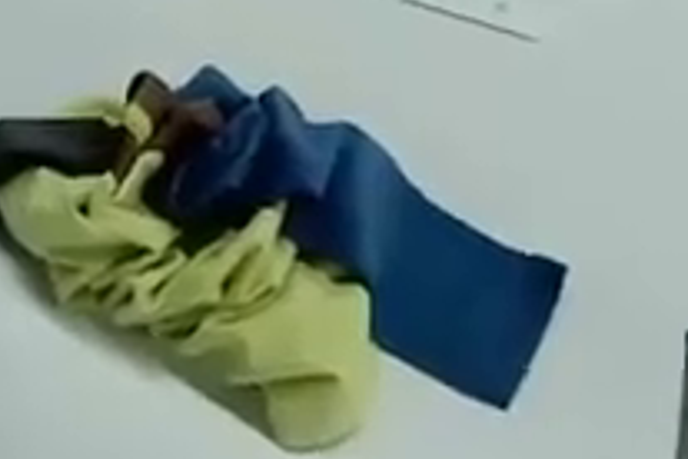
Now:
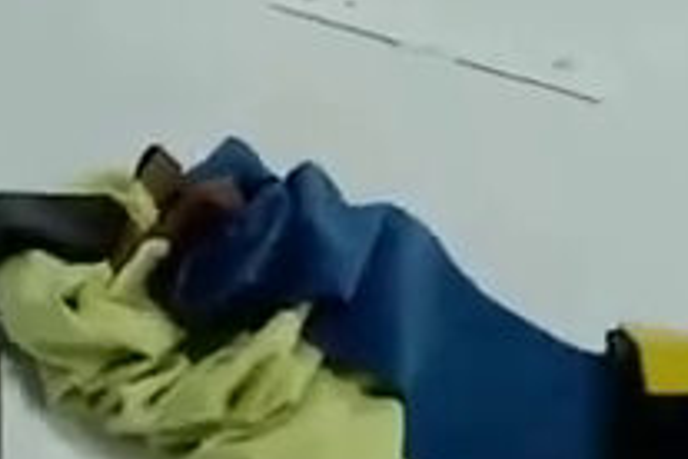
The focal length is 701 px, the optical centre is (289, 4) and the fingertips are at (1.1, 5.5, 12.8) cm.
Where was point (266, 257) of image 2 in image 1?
[246, 167]
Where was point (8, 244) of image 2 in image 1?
[14, 163]
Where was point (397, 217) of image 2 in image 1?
[353, 133]
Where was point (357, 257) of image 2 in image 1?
[324, 165]
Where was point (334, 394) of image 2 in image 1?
[308, 281]
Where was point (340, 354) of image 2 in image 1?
[313, 246]
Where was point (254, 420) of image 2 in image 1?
[244, 302]
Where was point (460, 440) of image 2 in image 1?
[417, 323]
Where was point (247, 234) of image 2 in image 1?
[229, 148]
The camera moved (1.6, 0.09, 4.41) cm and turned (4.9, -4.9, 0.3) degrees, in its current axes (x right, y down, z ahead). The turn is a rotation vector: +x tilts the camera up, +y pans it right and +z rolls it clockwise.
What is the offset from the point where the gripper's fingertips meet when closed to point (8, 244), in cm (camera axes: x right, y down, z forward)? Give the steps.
Match in image 1: (14, 163)
Lens distortion: too large to triangulate
Depth: about 27.7 cm
Right of the camera: about -12.3 cm
Down from the camera: about 10.5 cm
Offset = (right, down, depth) - fingertips = (-12.3, 10.5, 27.7) - (1.1, 5.5, 12.8) = (-13.4, 5.0, 14.9) cm
Between the fingers? no
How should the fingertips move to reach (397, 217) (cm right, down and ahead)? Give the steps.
Match in image 1: (353, 133)
Lens distortion: too large to triangulate
Depth: about 29.9 cm
Right of the camera: about 4.8 cm
Down from the camera: about 9.5 cm
Offset = (right, down, depth) - fingertips = (4.8, 9.5, 29.9) - (1.1, 5.5, 12.8) = (3.7, 4.0, 17.1) cm
Between the fingers? no
